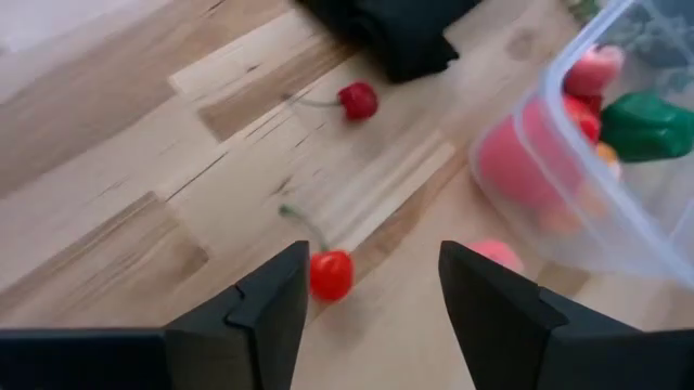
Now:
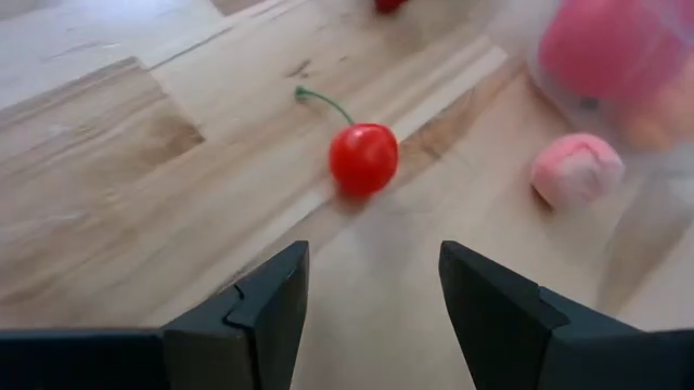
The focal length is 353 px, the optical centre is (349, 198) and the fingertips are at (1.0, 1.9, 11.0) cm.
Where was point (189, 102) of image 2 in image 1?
[197, 227]
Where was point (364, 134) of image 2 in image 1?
[329, 261]
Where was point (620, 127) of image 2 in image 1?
[537, 217]
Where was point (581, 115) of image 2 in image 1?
[509, 207]
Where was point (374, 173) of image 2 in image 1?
[337, 287]
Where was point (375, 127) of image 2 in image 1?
[338, 252]
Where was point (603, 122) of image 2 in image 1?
[523, 216]
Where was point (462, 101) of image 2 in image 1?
[412, 198]
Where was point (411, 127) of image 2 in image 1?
[369, 230]
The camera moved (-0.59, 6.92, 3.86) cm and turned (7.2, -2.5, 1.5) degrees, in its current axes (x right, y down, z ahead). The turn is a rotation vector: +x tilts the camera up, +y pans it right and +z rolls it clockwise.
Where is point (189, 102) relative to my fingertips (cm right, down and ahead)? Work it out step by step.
In image 1: (197, 227)
Lens distortion: small
With the camera's turn undone = (197, 227) rotated by (-7.2, 2.5, -1.5) degrees = (214, 275)
Parallax in y = 275 − 102 = 173 px
Pixels from centre = 275 − 198 = 77 px
Depth = (focal length × move down − pixels from centre × move ahead) / parallax = (353 × 6.92 − 77 × 3.86) / 173 = (2442.76 − 297.22) / 173 = 2145.54 / 173 = 12.4 cm
Right of the camera = (x − centre x) × depth / focal length = (189 − 349) × 12.4 / 353 = -5.6 cm
Down from the camera = (y − centre y) × depth / focal length = (102 − 198) × 12.4 / 353 = -3.4 cm
Offset = (right, down, depth) − fingertips = (-5.6, -3.4, 12.4) − (1.0, 1.9, 11.0) = (-6.6, -5.3, 1.4) cm
Between the fingers? no
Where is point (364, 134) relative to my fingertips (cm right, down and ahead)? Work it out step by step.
In image 1: (329, 261)
Lens distortion: small
With the camera's turn undone = (329, 261) rotated by (-7.2, 2.5, -1.5) degrees = (346, 308)
Parallax in y = 308 − 134 = 174 px
Pixels from centre = 308 − 198 = 110 px
Depth = (focal length × move down − pixels from centre × move ahead) / parallax = (353 × 6.92 − 110 × 3.86) / 174 = (2442.76 − 424.6) / 174 = 2018.16 / 174 = 11.6 cm
Right of the camera = (x − centre x) × depth / focal length = (364 − 349) × 11.6 / 353 = 0.5 cm
Down from the camera = (y − centre y) × depth / focal length = (134 − 198) × 11.6 / 353 = -2.1 cm
Offset = (right, down, depth) − fingertips = (0.5, -2.1, 11.6) − (1.0, 1.9, 11.0) = (-0.5, -4.0, 0.6) cm
Between the fingers? no
